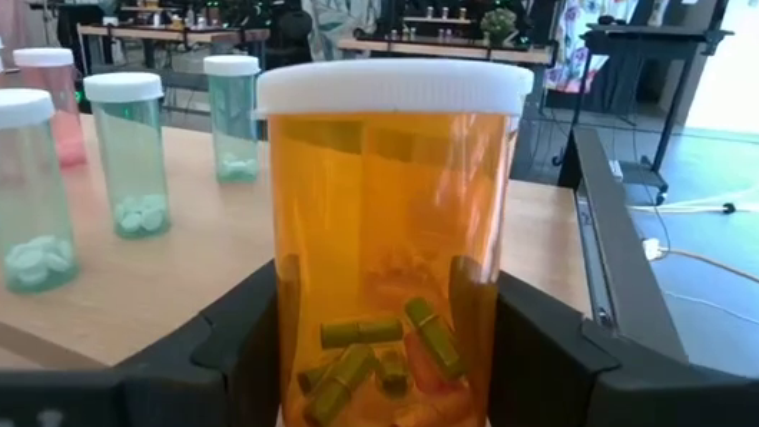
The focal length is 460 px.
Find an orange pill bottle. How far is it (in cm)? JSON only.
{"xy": [388, 251], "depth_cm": 7.2}
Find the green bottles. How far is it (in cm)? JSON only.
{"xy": [136, 172], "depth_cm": 18.4}
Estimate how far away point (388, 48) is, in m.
2.875
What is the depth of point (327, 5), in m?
4.806
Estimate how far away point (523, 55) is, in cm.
270.2
